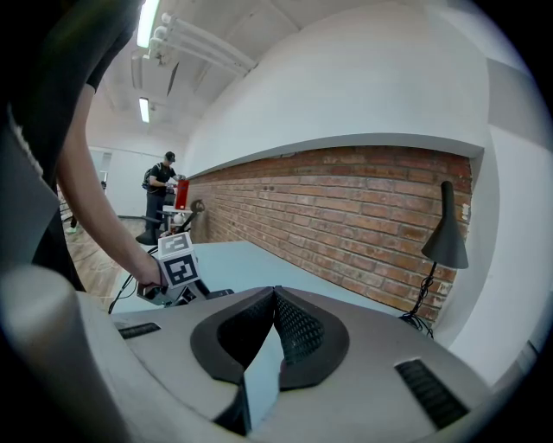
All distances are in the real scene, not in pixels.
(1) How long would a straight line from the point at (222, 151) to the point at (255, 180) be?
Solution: 60.7 cm
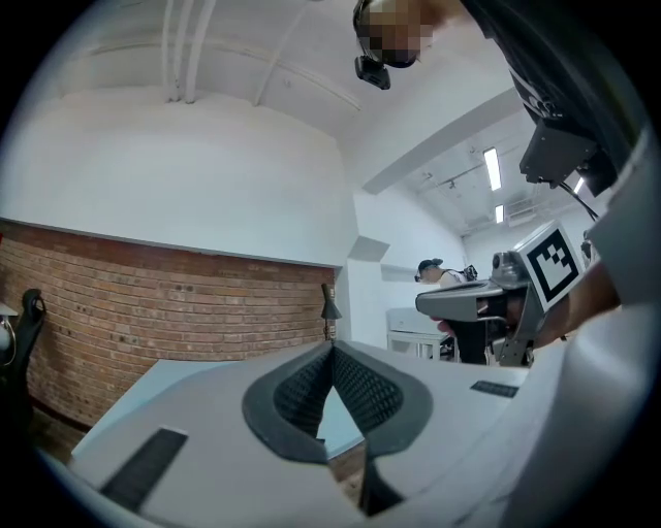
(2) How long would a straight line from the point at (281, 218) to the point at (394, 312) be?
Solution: 145.3 cm
